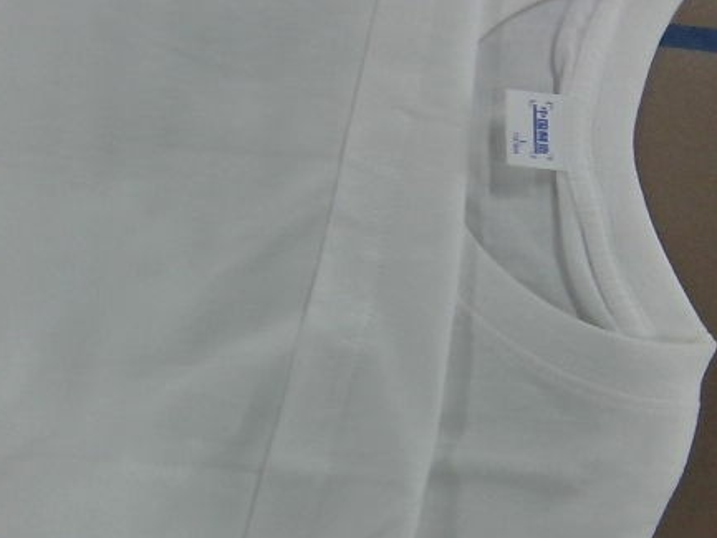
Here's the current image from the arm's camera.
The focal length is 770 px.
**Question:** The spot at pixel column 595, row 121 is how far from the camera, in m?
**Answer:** 0.296 m

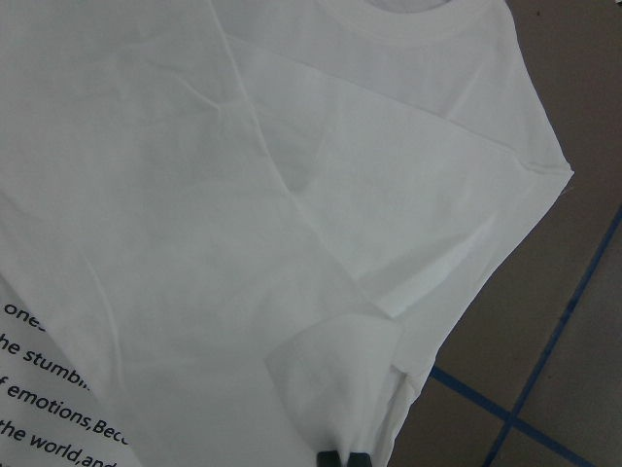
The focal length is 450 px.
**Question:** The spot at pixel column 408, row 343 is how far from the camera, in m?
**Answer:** 0.381 m

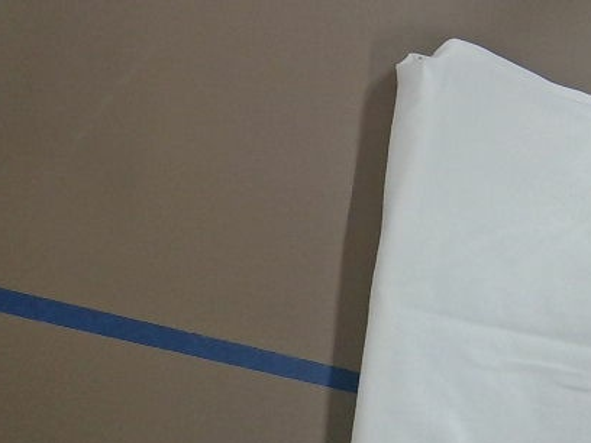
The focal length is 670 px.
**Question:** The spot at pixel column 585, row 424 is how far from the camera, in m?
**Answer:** 0.360 m

